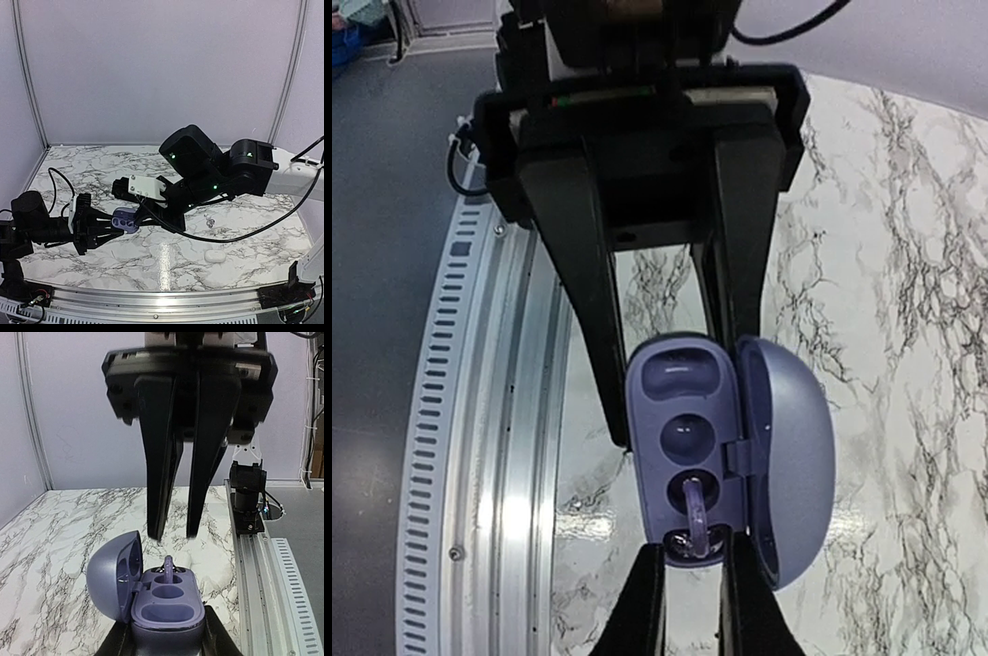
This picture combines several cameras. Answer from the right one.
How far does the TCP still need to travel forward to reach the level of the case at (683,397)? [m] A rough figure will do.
approx. 0.03 meters
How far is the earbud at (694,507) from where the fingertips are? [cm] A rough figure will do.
approx. 2 centimeters
